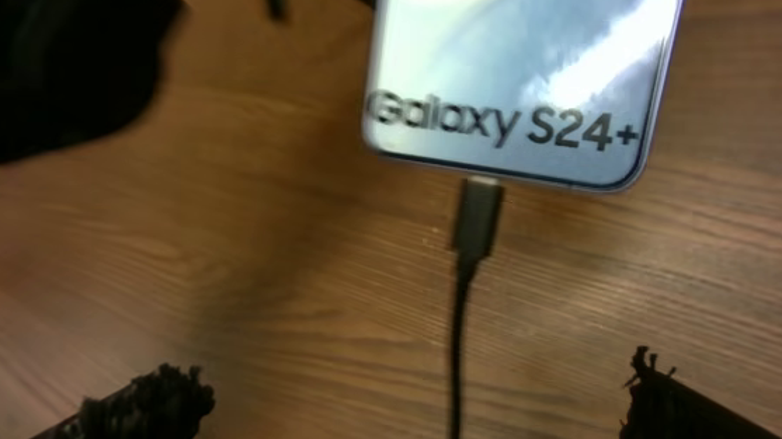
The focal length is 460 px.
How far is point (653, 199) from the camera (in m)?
0.284
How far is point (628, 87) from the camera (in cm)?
10.2
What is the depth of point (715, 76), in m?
0.283
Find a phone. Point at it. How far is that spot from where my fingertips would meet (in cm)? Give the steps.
Where the fingertips would meet: pixel (417, 393), depth ≈ 9.5 cm
Phone: pixel (521, 61), depth ≈ 11.0 cm
Forward = object depth − fingertip depth = 11.0 − 9.5 = 1.5 cm
Right of the fingertips ≈ 2.5 cm
Down from the fingertips ≈ -7.5 cm
Total distance = √(forward² + right² + down²) = √(1.5² + 2.5² + (-7.5)²) = 8.0 cm
